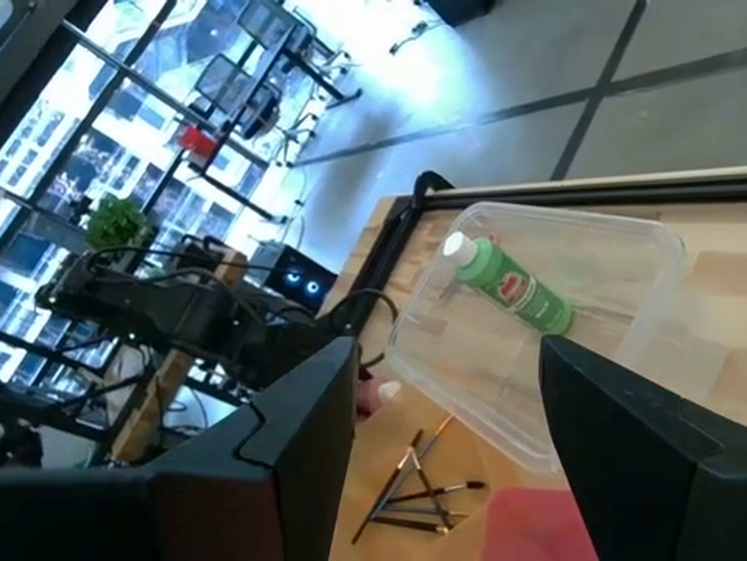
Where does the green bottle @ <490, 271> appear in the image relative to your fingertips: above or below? above
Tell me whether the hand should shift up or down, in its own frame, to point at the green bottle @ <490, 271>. down
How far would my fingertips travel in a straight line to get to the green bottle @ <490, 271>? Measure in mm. 380 millimetres
